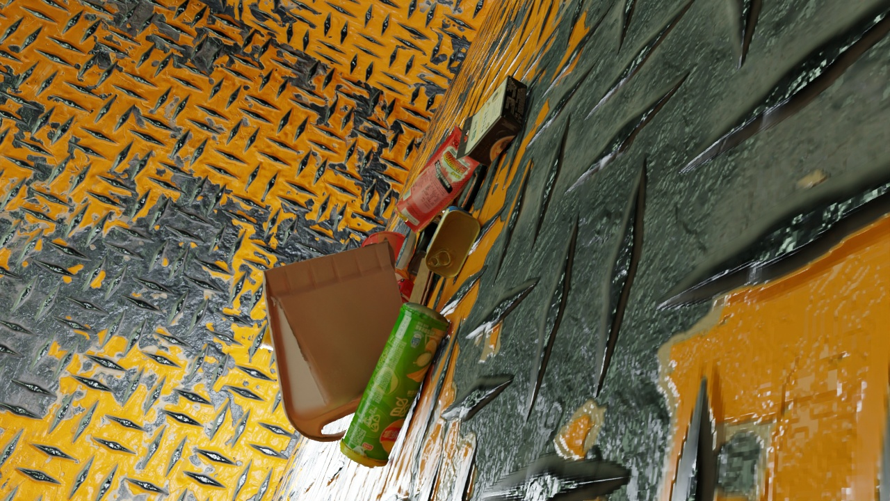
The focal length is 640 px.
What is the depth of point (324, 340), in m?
0.885
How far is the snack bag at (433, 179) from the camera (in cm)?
125.2
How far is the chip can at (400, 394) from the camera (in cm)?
86.7
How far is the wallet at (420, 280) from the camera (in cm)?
116.9
